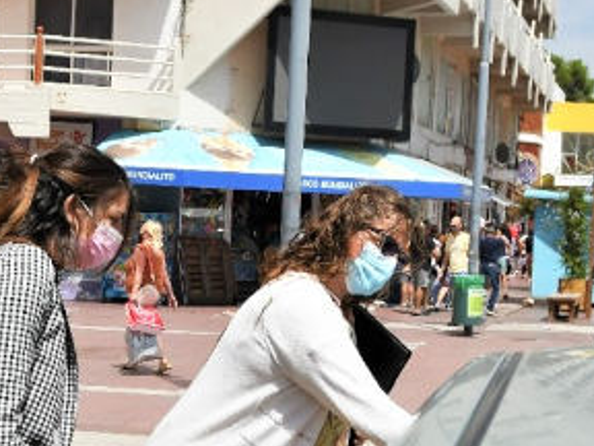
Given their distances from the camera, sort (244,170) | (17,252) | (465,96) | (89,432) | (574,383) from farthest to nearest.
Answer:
1. (465,96)
2. (244,170)
3. (89,432)
4. (17,252)
5. (574,383)

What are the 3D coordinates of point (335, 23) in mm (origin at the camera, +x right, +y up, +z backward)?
(758, 4064, -28122)

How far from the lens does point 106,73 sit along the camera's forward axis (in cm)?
2590

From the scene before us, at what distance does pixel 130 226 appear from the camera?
3.35m

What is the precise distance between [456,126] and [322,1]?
35.5ft

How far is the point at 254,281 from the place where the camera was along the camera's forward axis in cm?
2763

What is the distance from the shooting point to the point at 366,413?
130 inches

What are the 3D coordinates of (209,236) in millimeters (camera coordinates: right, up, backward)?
(-1724, -263, -26736)

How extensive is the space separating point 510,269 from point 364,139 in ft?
41.8

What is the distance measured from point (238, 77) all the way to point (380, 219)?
2418 cm

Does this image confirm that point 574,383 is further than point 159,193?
No

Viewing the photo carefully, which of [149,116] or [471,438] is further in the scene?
[149,116]

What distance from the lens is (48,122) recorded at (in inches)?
990

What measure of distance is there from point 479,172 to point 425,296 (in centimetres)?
272

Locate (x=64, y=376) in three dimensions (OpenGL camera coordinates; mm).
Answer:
(-525, -349, -3038)

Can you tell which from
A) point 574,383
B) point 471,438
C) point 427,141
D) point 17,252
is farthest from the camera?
point 427,141

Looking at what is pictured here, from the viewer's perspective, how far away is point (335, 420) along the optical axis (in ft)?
11.9

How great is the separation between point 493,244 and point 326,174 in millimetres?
3697

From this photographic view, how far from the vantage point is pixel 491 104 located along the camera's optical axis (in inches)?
1863

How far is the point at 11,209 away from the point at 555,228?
25.8 m

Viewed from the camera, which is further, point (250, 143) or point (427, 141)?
point (427, 141)

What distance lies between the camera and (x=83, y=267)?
10.5 feet

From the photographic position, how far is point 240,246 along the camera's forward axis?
27.7 metres
